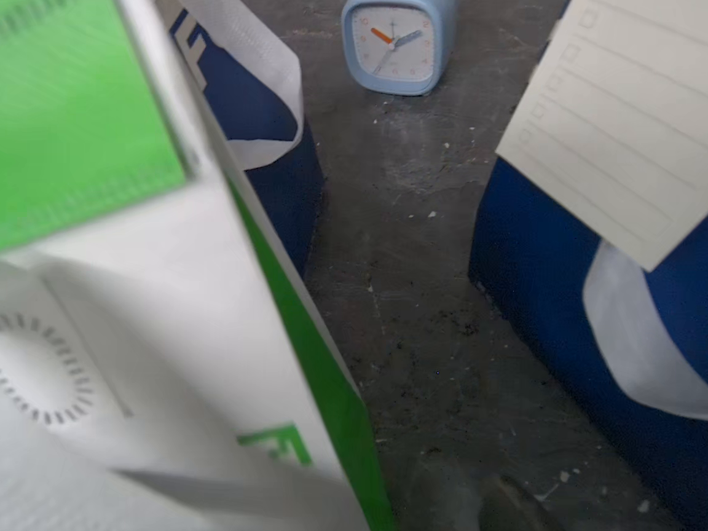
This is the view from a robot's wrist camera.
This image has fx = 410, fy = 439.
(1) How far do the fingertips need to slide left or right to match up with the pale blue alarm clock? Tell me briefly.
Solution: About 7.7 centimetres right, I think.
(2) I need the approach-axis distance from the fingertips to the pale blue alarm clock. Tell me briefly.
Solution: 31.3 centimetres in the pointing direction.
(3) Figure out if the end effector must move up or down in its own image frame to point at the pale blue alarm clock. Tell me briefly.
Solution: Up.
